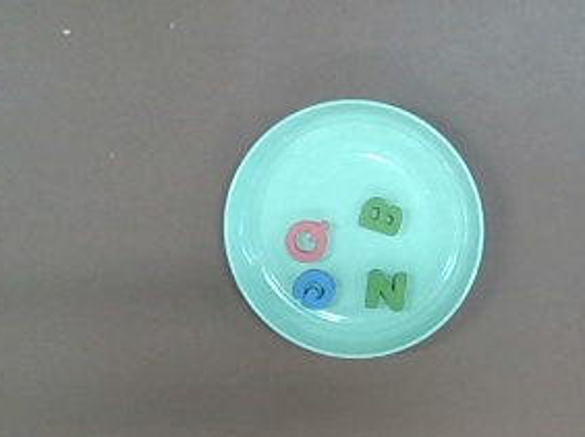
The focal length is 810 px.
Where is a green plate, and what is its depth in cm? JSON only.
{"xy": [353, 224], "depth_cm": 63.1}
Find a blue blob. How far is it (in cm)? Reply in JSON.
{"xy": [316, 286], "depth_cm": 63.7}
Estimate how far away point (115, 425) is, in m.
0.674
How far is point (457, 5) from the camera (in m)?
0.597
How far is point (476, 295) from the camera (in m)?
0.643
